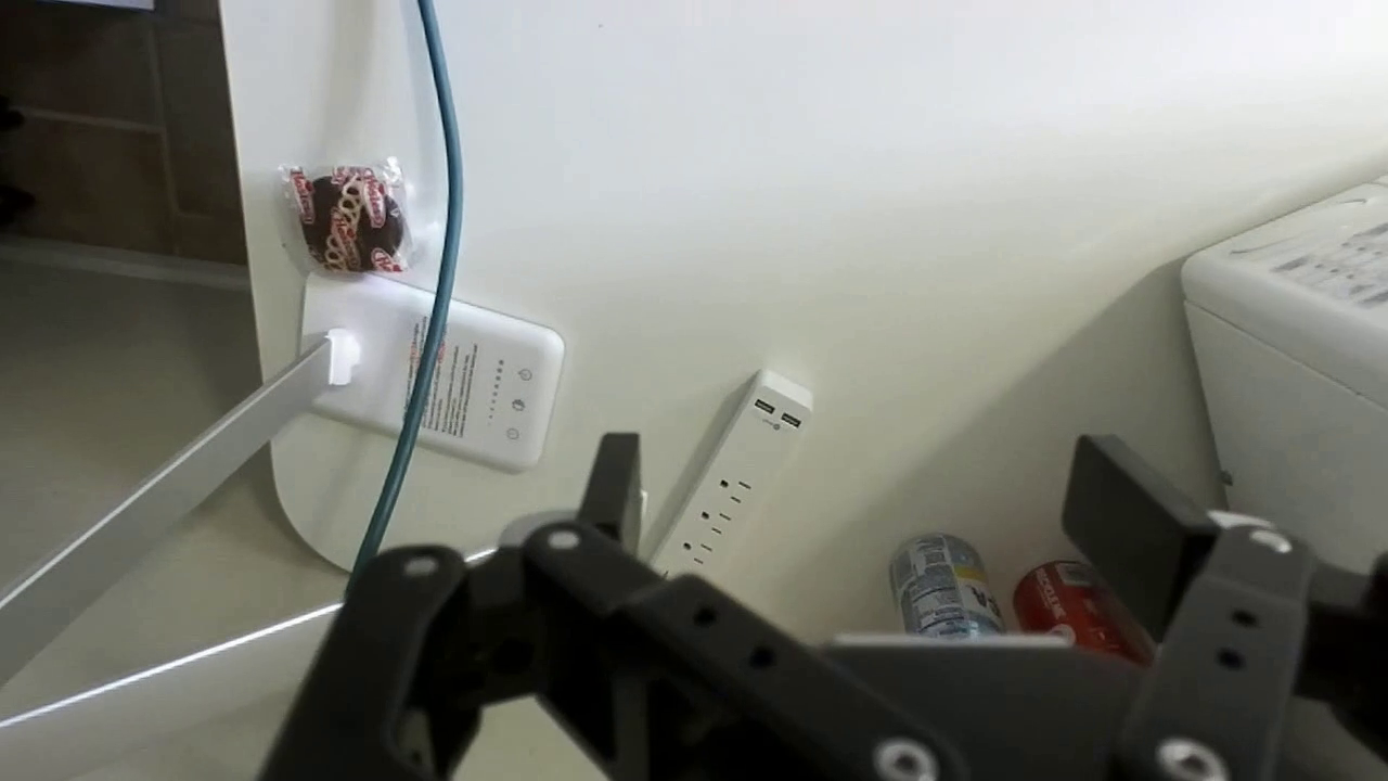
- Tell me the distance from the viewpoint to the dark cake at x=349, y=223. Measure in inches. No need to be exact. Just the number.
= 20
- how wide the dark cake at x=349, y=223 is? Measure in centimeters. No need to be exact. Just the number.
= 7
